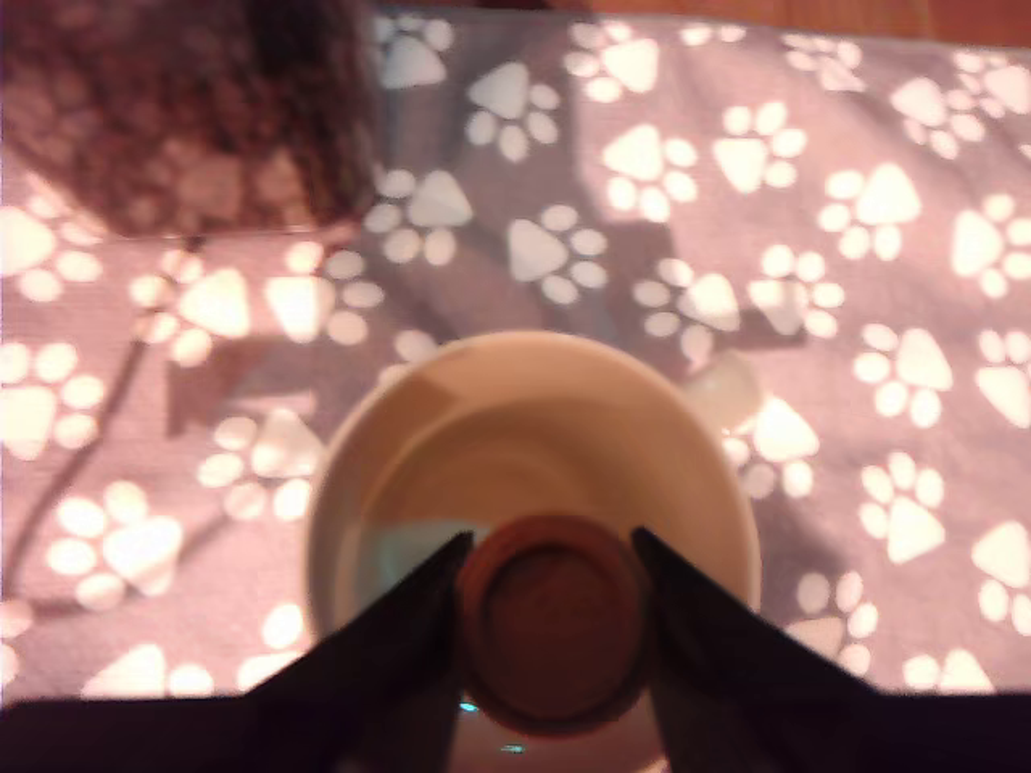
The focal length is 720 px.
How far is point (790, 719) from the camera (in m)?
0.06
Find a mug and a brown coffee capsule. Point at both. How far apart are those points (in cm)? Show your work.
Mug: at (361, 483), depth ~ 15.4 cm
Brown coffee capsule: at (554, 620), depth ~ 9.9 cm
Offset in the image plane ~ 4.0 cm
Depth offset = 15.4 - 9.9 = 5.5 cm
Distance = sqrt(offset in the image plane**2 + depth offset**2) = sqrt(4.0**2 + 5.5**2) = 6.8 cm
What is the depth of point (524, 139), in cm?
23.1
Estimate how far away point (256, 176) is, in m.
0.18
